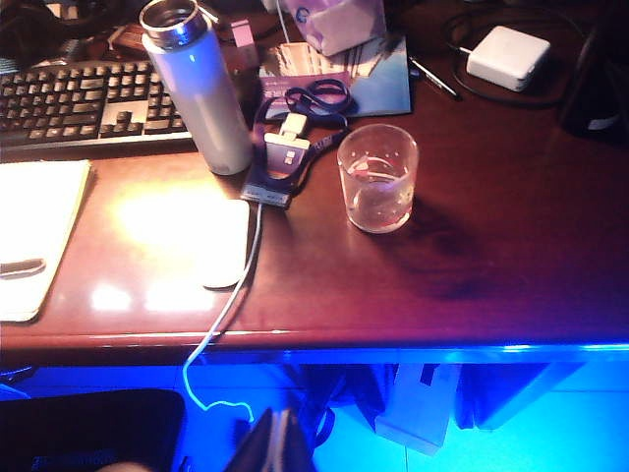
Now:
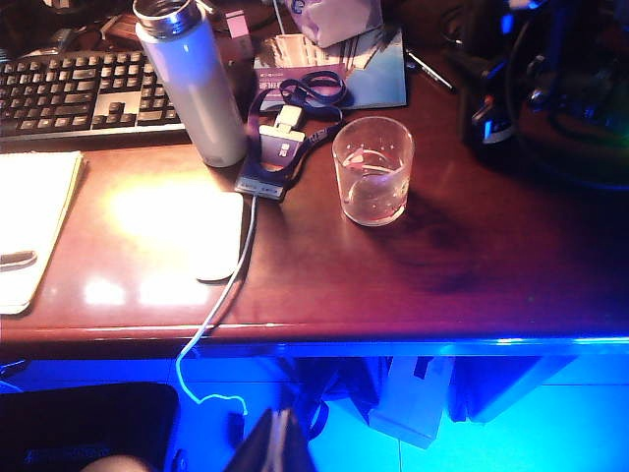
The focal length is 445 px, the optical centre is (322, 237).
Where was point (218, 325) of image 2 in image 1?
[225, 332]
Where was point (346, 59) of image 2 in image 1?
[350, 67]
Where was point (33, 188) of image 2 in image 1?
[42, 196]
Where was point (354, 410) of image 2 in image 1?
[360, 417]
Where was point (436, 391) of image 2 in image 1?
[443, 398]
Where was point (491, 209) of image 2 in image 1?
[497, 216]
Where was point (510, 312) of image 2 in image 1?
[516, 318]
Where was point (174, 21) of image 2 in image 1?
[180, 32]
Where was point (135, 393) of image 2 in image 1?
[141, 400]
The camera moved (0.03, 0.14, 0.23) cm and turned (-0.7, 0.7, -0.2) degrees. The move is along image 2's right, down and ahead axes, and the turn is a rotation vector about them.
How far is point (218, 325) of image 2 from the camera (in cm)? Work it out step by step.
Match in image 1: (225, 332)
Lens distortion: small
With the camera's turn undone = (225, 332) rotated by (0.7, -0.7, 0.2) degrees = (219, 326)
Parallax in x = 219 - 218 = 1 px, too small to triangulate
Depth ≈ 45.4 cm
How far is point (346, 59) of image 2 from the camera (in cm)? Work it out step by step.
Match in image 1: (350, 67)
Lens distortion: small
With the camera's turn undone = (350, 67) rotated by (0.7, -0.7, 0.2) degrees = (345, 61)
Parallax in y = 61 - 59 = 2 px, too small to triangulate
Depth ≈ 62.2 cm
